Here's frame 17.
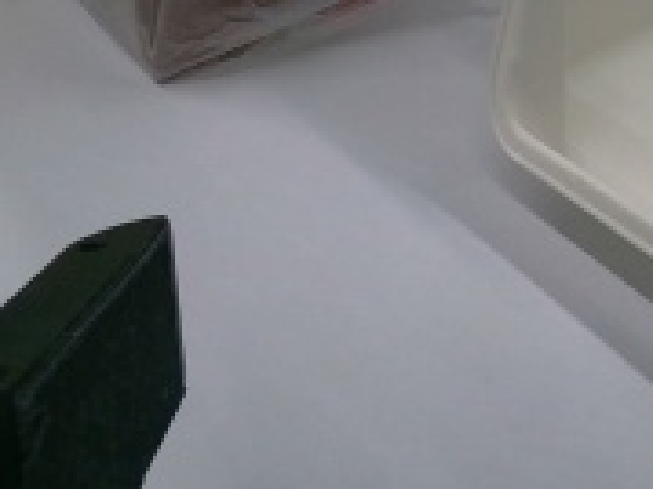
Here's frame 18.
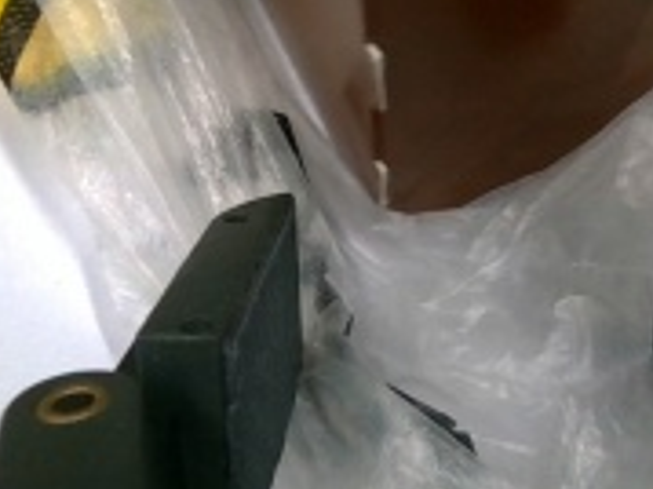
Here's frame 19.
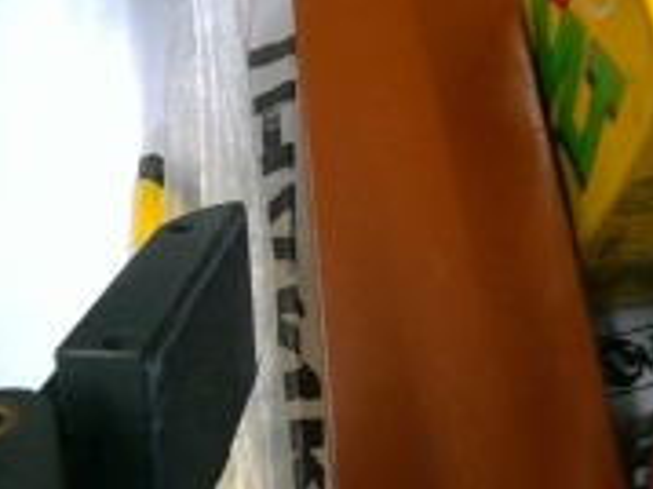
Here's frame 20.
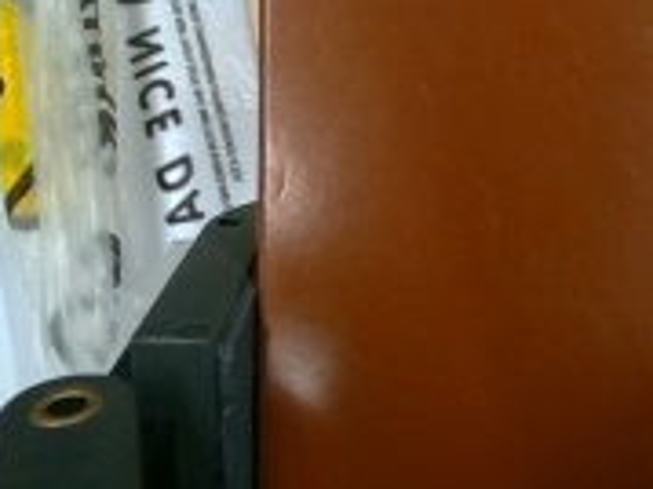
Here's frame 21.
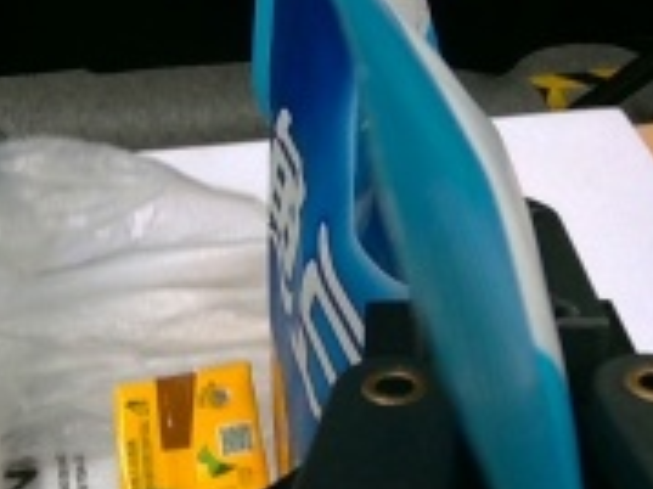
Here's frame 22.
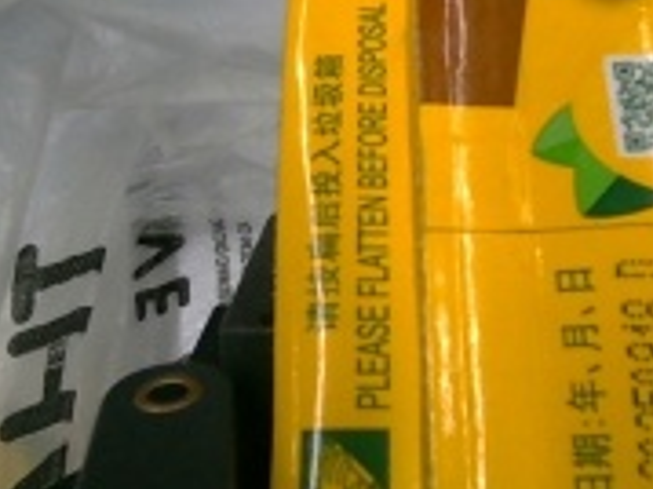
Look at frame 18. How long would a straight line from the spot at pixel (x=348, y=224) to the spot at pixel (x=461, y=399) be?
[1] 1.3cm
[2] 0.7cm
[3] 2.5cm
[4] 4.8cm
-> 3
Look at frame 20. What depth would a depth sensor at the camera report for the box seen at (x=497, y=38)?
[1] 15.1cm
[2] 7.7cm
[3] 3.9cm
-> 2
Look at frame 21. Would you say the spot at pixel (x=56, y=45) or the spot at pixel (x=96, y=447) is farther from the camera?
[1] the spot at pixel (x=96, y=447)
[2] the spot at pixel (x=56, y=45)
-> 2
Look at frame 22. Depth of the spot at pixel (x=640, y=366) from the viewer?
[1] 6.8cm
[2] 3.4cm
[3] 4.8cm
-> 1
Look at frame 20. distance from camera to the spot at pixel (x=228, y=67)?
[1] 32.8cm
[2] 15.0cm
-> 1
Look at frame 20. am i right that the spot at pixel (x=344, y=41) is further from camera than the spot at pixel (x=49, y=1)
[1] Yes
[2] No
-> 2
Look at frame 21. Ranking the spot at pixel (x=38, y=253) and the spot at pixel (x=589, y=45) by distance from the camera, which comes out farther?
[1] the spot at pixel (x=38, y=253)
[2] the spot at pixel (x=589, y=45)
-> 2
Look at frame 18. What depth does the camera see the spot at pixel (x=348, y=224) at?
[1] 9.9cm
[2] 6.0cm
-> 1
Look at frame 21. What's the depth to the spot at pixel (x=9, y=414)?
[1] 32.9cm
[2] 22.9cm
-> 1
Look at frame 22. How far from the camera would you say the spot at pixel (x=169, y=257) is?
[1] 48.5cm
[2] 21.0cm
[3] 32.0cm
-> 2
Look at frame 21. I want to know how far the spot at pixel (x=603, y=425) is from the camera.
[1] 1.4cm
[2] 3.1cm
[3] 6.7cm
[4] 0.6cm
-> 3
